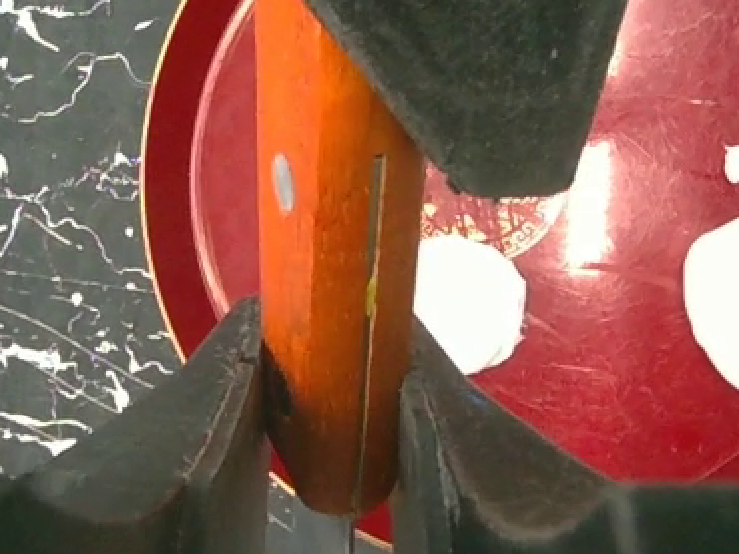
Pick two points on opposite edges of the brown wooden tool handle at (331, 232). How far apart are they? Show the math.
Actual size: about 1.9 cm
Endpoints: (262, 233), (420, 231)
Size in pixels = sqrt((420 - 262)^2 + (233 - 231)^2) = 158 px
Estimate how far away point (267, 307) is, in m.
0.11
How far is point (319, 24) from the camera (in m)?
0.08
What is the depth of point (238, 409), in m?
0.10
